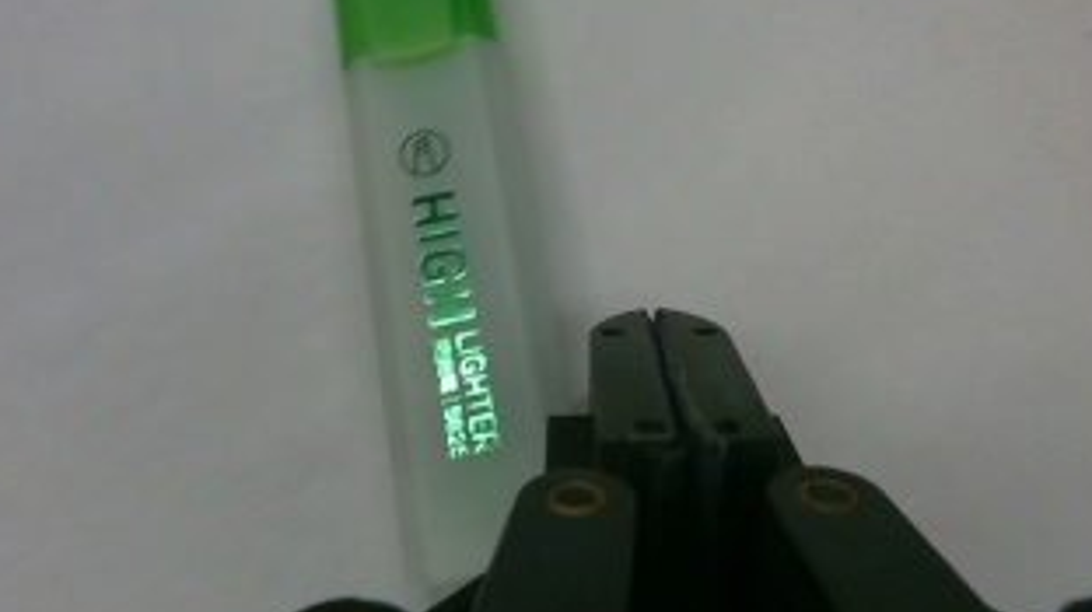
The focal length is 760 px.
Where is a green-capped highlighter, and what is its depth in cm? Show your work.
Pixel: (463, 337)
Endpoints: (369, 248), (526, 229)
Size in pixels = sqrt((526 - 369)^2 + (248 - 229)^2) = 158 px
Actual size ≈ 2.5 cm
Depth = focal length * actual size / size in pixels = 760 * 2.5 / 158 = 12.0 cm
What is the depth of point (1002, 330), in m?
0.12
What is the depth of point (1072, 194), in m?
0.12
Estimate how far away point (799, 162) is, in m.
0.12
